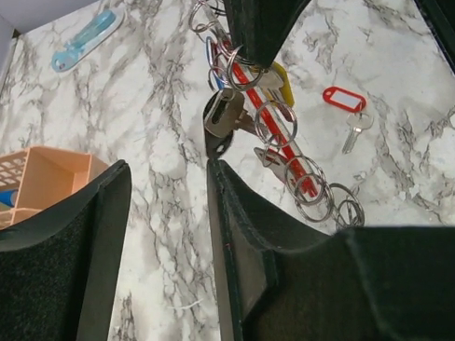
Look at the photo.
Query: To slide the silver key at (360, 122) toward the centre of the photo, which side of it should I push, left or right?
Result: right
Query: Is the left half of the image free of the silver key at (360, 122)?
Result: yes
